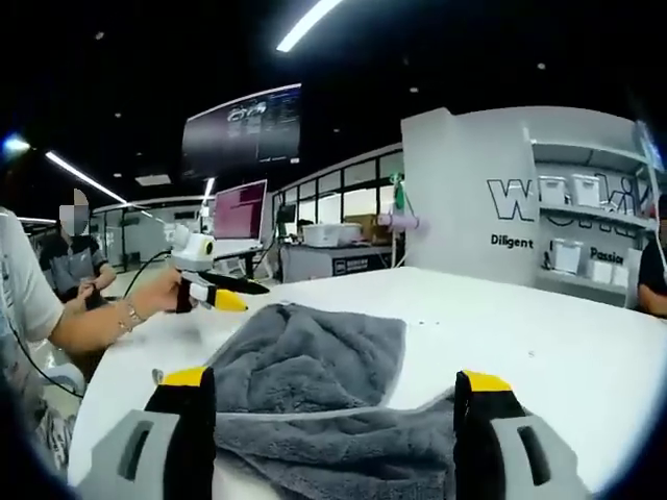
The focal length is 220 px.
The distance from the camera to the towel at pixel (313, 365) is 0.20 m.
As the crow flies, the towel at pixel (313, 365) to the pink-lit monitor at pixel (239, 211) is 0.78 m.
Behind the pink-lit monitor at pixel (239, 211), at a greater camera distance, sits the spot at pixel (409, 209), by 1.56 m.
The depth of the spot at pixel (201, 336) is 0.33 m.
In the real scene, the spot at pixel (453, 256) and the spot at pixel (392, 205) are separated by 0.98 m, point to point.
